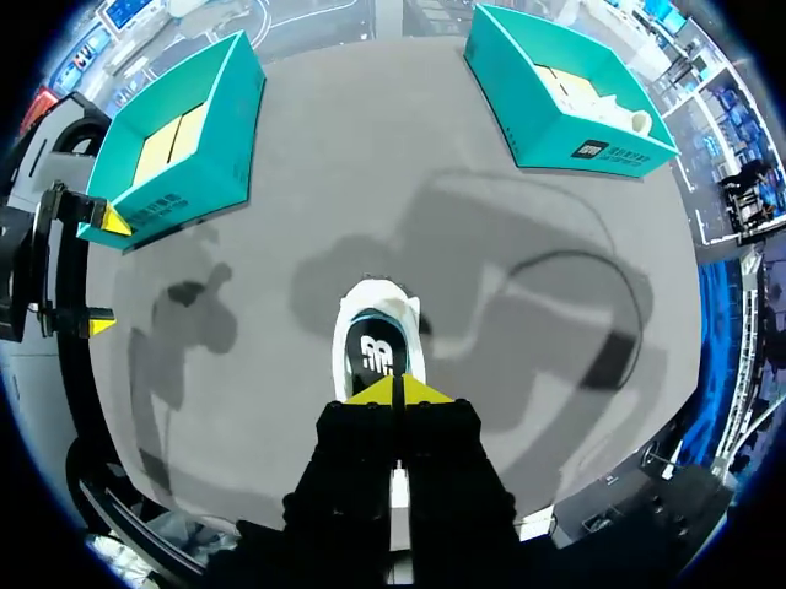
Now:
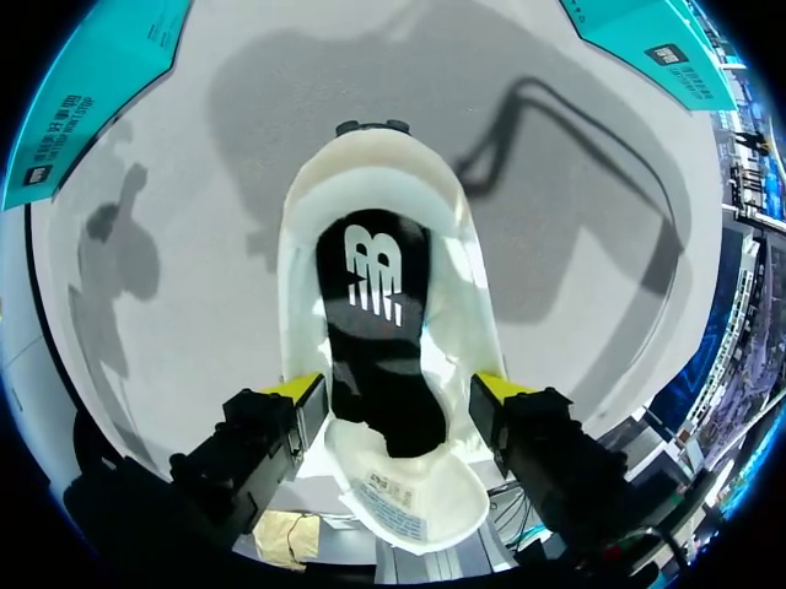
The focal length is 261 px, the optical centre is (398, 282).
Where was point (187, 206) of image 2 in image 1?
[261, 298]
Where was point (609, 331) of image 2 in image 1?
[559, 384]
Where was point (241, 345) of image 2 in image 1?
[288, 388]
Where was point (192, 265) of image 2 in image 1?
[261, 334]
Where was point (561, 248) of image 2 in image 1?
[498, 327]
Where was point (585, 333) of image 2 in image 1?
[533, 386]
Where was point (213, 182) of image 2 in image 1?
[280, 286]
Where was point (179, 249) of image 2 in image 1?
[253, 323]
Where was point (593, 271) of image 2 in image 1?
[530, 340]
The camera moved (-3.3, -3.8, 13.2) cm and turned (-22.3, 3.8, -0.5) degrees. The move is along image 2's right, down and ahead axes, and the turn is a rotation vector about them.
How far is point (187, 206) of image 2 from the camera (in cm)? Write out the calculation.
In image 1: (261, 298)
Lens distortion: too large to triangulate
Estimated depth: about 15.0 cm
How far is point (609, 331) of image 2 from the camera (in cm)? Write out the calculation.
In image 1: (559, 384)
Lens distortion: too large to triangulate
Estimated depth: about 22.7 cm
